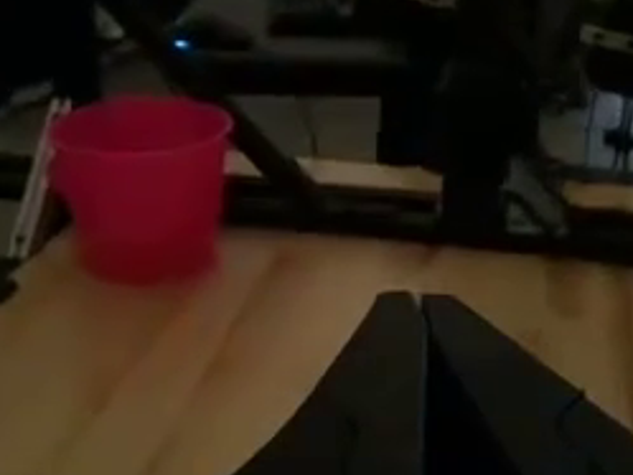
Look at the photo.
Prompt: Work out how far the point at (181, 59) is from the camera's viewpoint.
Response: That's 71.8 cm.

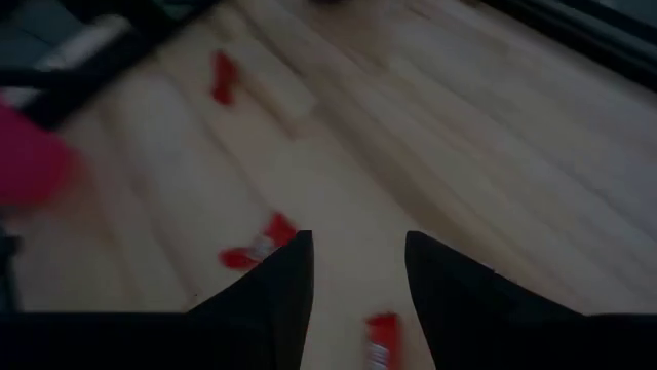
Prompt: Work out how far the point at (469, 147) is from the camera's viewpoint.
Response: That's 36.7 cm.

